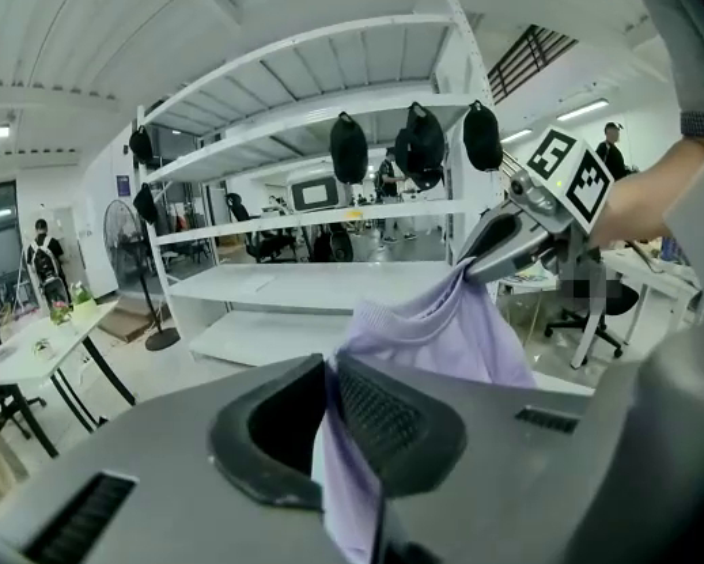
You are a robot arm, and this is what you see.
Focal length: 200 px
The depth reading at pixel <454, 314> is 0.175 meters.
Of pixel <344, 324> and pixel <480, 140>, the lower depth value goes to pixel <480, 140>.
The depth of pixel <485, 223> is 0.241 meters.
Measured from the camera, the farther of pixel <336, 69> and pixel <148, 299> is pixel <148, 299>.
